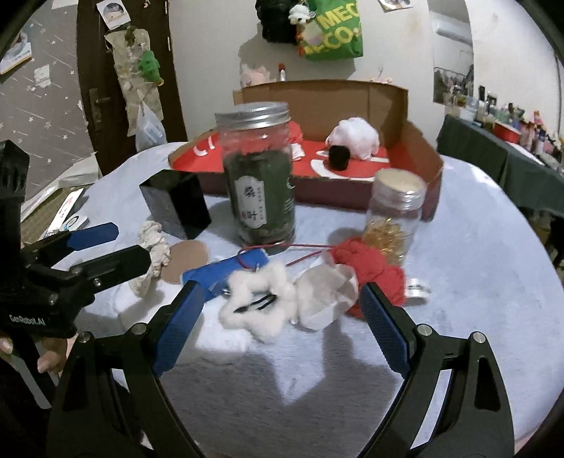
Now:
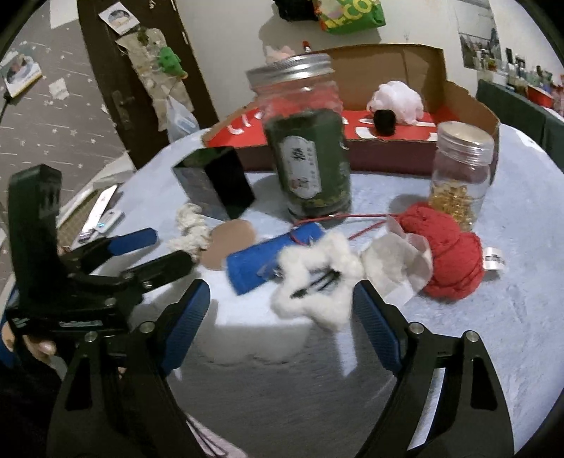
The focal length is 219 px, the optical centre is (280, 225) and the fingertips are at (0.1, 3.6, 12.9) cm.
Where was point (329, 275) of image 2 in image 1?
[269, 297]
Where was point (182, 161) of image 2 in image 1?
[148, 180]
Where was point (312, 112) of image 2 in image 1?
[265, 157]
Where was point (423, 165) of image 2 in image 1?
[365, 202]
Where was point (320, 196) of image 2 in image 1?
[265, 227]
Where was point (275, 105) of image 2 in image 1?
[234, 148]
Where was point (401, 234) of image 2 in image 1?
[332, 264]
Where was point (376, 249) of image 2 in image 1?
[309, 277]
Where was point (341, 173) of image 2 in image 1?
[286, 208]
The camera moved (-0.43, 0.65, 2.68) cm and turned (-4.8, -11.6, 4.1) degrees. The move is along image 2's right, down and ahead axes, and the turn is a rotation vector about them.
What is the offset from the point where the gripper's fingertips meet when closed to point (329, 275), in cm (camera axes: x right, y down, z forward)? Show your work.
Match in image 1: (269, 297)
Lens distortion: too large to triangulate
Depth by eye: about 13.1 cm
Right of the camera = (x - centre x) * depth / focal length = (329 - 280) * 13.1 / 219 = 2.9 cm
Down from the camera = (y - centre y) * depth / focal length = (275 - 225) * 13.1 / 219 = 3.0 cm
Offset = (right, down, depth) - fingertips = (2.9, 3.0, 13.1) - (0.1, 3.6, 12.9) = (2.8, -0.6, 0.2) cm
Is that point where the fingertips would close? maybe
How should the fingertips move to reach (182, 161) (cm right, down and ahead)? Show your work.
Match in image 1: (148, 180)
Lens distortion: too large to triangulate
Depth by eye: about 21.3 cm
Right of the camera: about -10.6 cm
Down from the camera: about -6.9 cm
Offset = (right, down, depth) - fingertips = (-10.6, -6.9, 21.3) - (0.1, 3.6, 12.9) = (-10.7, -10.5, 8.4) cm
Is that point where the fingertips would close? no
